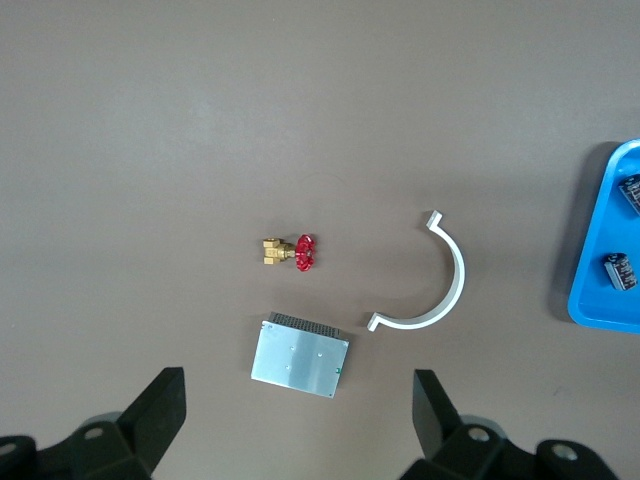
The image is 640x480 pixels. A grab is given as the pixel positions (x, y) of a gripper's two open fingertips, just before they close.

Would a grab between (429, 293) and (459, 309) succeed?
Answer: Yes

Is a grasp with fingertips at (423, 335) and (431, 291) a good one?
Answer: Yes

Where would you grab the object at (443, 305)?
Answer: [[433, 286], [464, 305]]

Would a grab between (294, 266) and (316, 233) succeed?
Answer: Yes

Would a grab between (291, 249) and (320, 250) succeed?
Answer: Yes

